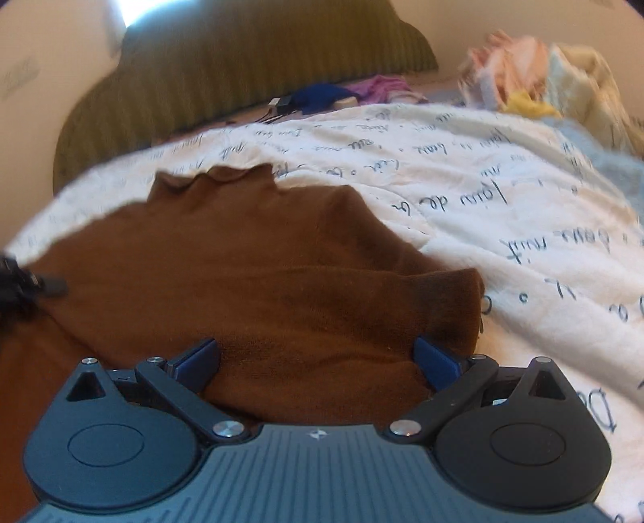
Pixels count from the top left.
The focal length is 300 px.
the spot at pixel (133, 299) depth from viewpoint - 189 millimetres
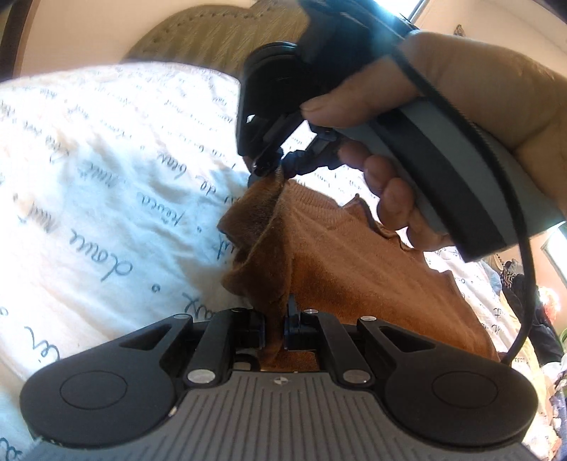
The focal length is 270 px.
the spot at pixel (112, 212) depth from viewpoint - 153 millimetres
